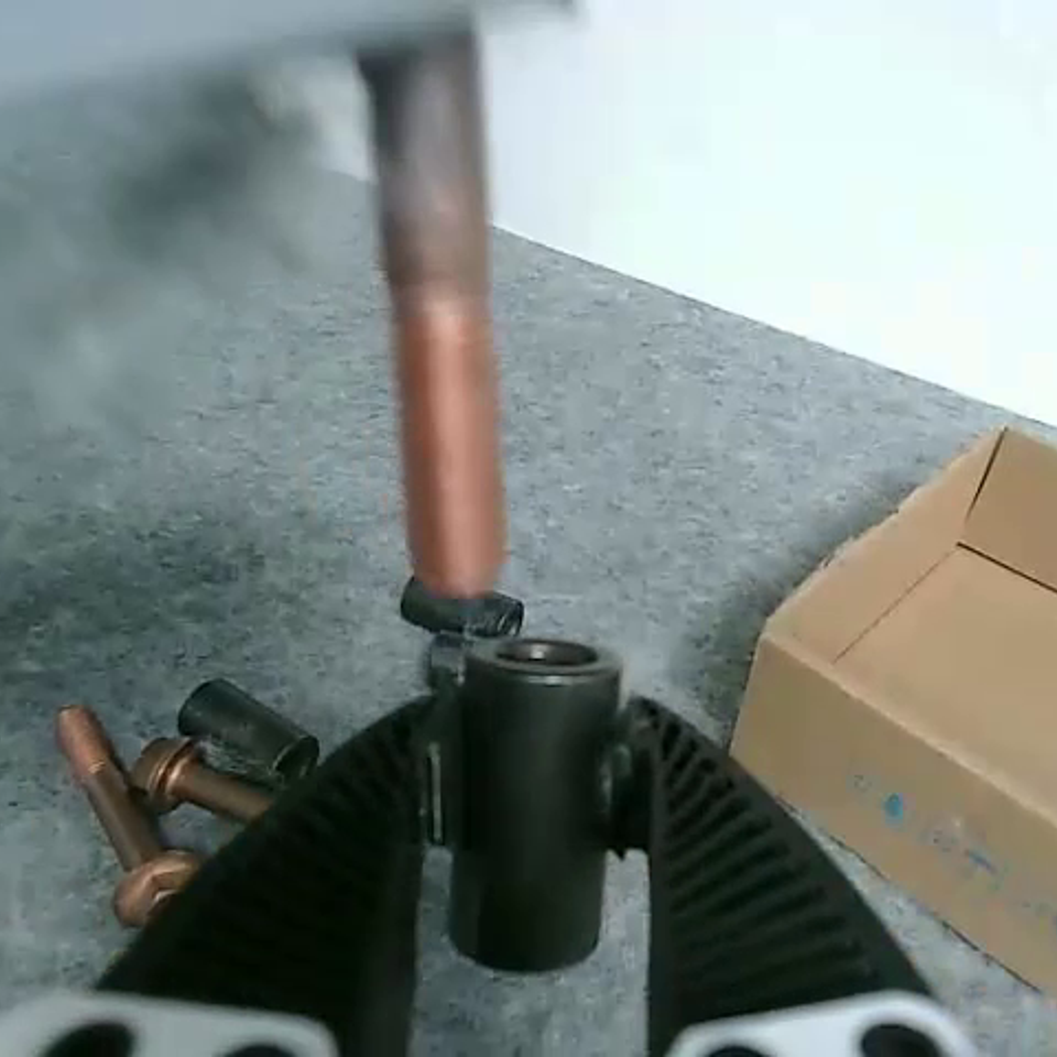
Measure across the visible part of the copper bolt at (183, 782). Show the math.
Real size: about 2.9 cm
Opposite edges: (141, 752), (232, 818)
Apparent size = sqrt((232 - 141)^2 + (818 - 752)^2) = 112 px
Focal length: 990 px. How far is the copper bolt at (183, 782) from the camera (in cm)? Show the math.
Distance = focal length * real size / apparent size = 990 * 2.9 / 112 = 25.6 cm
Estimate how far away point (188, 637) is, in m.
0.296
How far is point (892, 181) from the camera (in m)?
0.438
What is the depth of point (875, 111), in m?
0.428
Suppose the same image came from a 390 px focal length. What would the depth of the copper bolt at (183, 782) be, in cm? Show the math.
Distance = focal length * real size / apparent size = 390 * 2.9 / 112 = 10.1 cm
